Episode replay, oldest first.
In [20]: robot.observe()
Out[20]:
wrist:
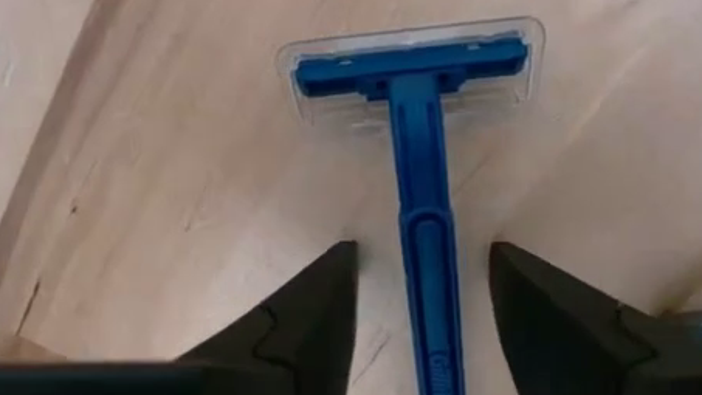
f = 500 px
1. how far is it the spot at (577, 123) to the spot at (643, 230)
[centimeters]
2.8cm.
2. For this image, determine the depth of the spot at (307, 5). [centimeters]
9.1cm.
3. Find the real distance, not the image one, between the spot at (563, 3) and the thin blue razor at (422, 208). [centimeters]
4.5cm.
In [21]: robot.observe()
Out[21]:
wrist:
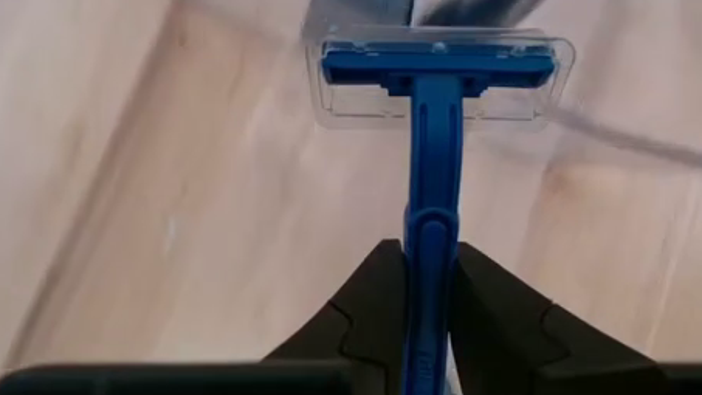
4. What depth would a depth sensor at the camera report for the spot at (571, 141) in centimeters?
24.3cm.
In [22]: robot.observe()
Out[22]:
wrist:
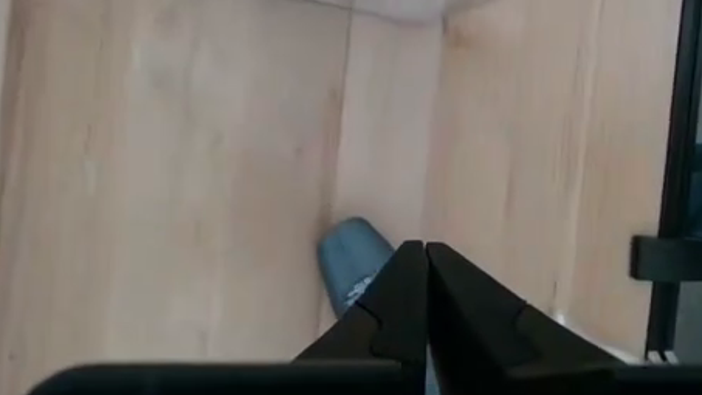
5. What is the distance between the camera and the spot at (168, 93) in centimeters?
21.7cm.
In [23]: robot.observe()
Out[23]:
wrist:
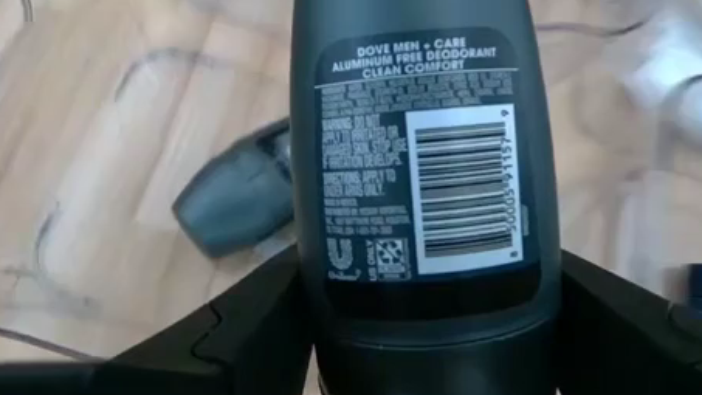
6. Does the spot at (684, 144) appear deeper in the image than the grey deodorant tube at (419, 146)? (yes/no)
Yes.
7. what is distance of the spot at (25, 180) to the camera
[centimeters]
25.0cm.
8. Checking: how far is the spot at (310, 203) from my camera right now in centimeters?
7.8cm.
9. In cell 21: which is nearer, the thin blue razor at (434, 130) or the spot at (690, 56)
The thin blue razor at (434, 130).
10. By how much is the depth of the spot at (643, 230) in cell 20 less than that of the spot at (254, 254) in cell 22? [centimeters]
12.9cm.
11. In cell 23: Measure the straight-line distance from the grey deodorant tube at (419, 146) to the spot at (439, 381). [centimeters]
3.4cm.
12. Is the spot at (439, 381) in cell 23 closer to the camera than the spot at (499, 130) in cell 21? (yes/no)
Yes.
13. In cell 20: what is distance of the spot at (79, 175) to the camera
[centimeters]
10.7cm.
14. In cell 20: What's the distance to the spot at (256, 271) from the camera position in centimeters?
11.2cm.
